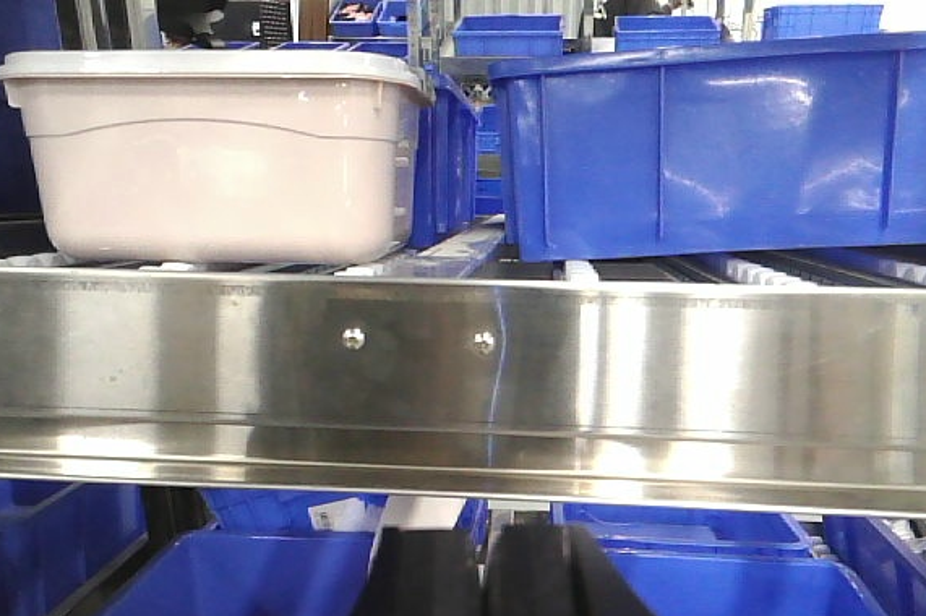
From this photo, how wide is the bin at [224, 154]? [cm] 15.7 cm
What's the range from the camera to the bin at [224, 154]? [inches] 23.3 in
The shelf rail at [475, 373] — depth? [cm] 35.4 cm
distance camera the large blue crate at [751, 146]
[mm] 670 mm
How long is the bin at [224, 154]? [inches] 11.2 in
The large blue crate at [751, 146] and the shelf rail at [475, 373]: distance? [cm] 43.2 cm
